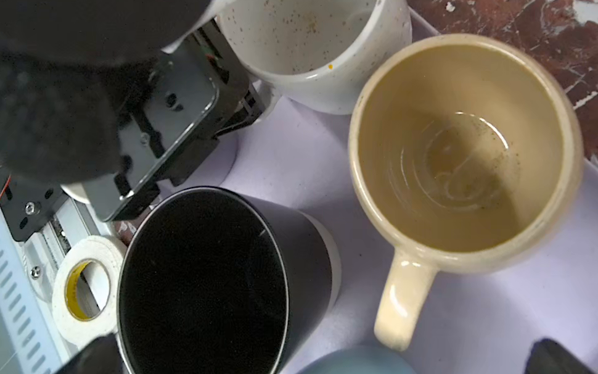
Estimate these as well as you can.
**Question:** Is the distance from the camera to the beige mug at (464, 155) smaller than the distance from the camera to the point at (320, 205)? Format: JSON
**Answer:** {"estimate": true}

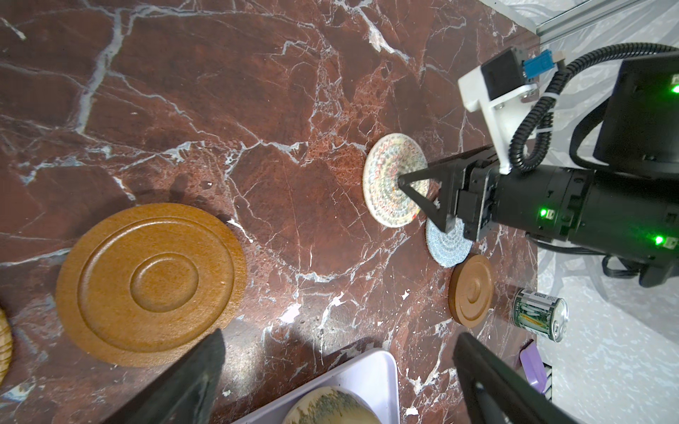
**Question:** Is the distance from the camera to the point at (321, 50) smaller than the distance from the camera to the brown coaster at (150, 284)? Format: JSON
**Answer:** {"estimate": false}

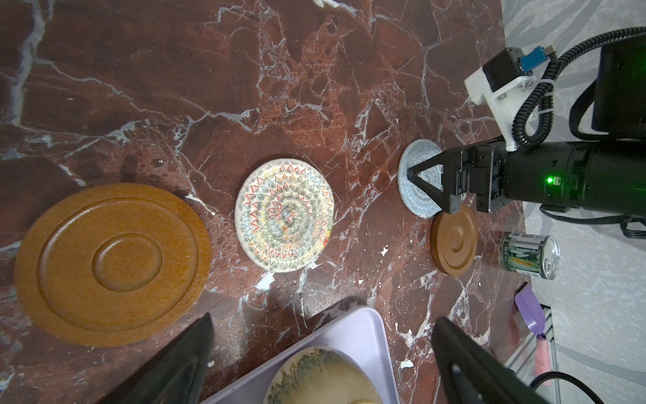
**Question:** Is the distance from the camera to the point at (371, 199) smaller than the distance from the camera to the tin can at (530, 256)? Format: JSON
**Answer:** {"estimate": true}

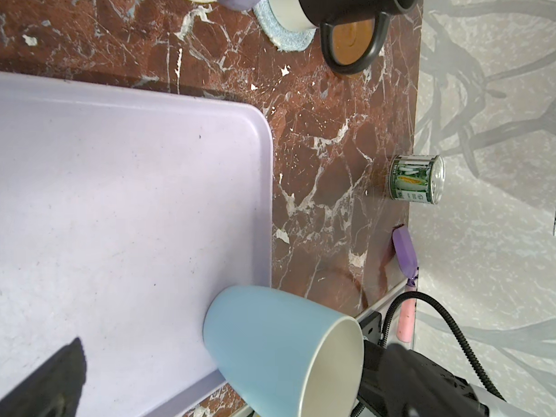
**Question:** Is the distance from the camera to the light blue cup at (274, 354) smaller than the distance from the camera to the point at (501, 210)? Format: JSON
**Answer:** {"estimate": true}

